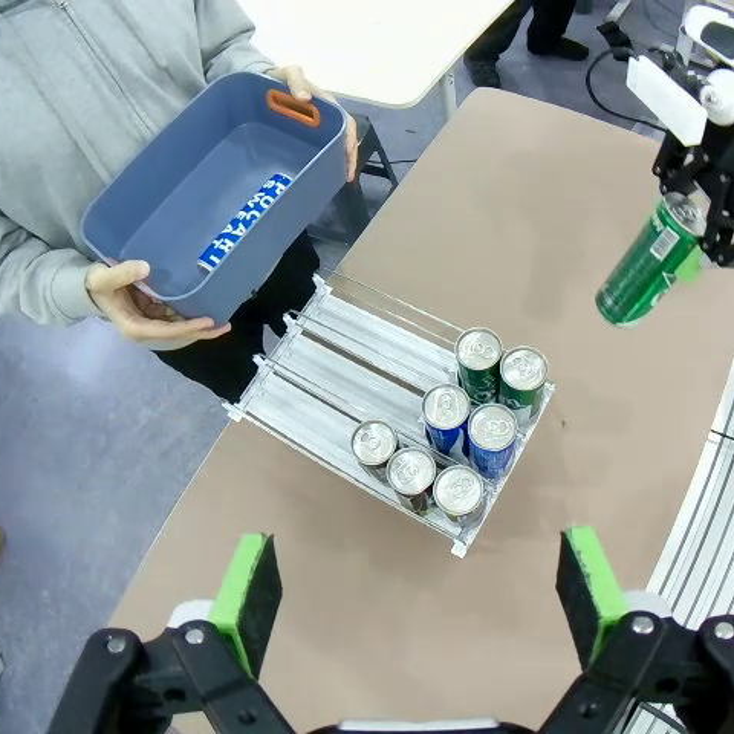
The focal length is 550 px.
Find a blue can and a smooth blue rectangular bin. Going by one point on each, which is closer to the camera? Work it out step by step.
Blue can: at (494, 421), depth: about 56.1 cm
Smooth blue rectangular bin: at (245, 130), depth: about 65.1 cm
Compare the depths: 56.1 < 65.1
Answer: blue can
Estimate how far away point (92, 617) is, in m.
1.50
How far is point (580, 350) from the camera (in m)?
0.73
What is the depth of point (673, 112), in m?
0.29
